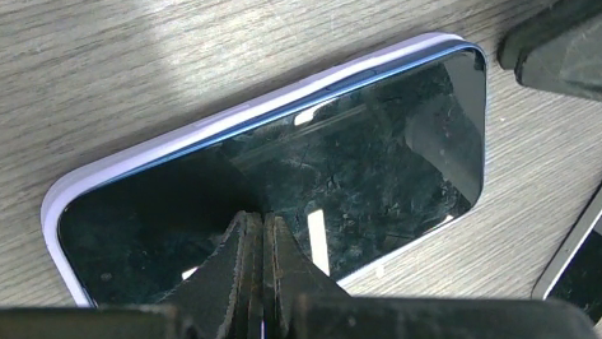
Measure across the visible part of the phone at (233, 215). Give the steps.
Physical size ~ 15.1 cm
Opposite edges: (65, 282), (484, 116)
Size in pixels = sqrt((484 - 65)**2 + (282 - 116)**2) = 451 px
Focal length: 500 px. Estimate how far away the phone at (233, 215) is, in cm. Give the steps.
Depth = focal length * physical size / size in pixels = 500 * 15.1 / 451 = 16.7 cm
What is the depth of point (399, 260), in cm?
21.0
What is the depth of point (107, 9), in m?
0.128
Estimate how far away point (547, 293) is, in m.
0.261
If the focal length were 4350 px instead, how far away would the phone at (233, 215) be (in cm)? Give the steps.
Depth = focal length * physical size / size in pixels = 4350 * 15.1 / 451 = 145.6 cm
